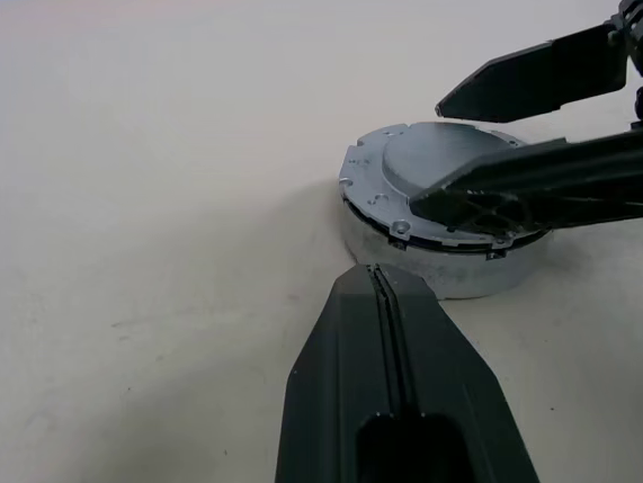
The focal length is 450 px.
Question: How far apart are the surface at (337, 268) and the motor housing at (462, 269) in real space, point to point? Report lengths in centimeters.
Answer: ~5.0 centimeters

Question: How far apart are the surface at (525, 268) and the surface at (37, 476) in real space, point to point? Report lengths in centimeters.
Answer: ~16.8 centimeters

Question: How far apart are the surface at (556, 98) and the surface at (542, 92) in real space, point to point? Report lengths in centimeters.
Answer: ~0.6 centimeters

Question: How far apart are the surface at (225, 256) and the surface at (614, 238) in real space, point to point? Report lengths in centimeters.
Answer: ~16.5 centimeters

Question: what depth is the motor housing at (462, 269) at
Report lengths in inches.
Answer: ~6.1 inches

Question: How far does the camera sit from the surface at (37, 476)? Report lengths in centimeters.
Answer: ~12.4 centimeters

